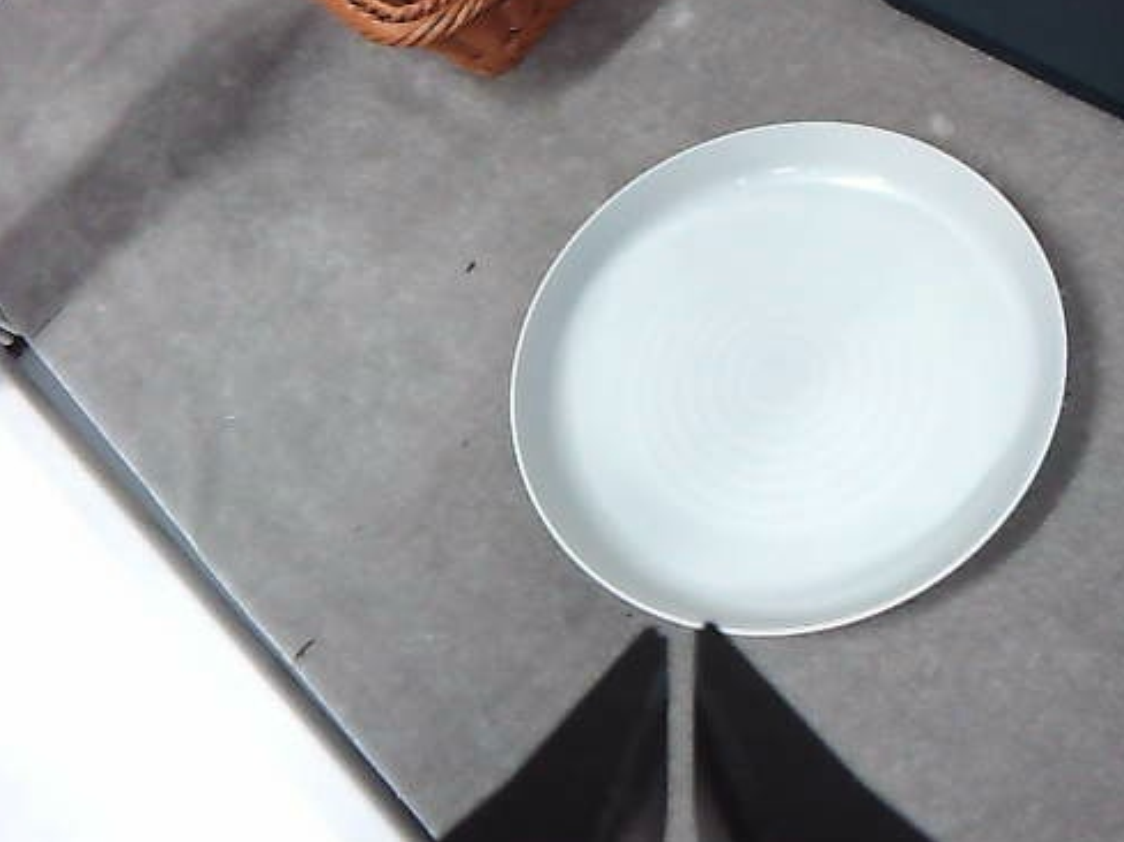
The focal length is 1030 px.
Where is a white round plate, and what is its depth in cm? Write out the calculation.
Pixel: (787, 389)
Edges: (591, 575), (984, 182)
Apparent size = √((984 - 591)² + (575 - 182)²) = 556 px
Physical size ≈ 18.4 cm
Distance from the camera = focal length · physical size / apparent size = 1030 · 18.4 / 556 = 34.1 cm
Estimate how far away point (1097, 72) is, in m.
0.361
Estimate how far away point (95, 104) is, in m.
0.523
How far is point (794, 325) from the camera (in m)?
0.361
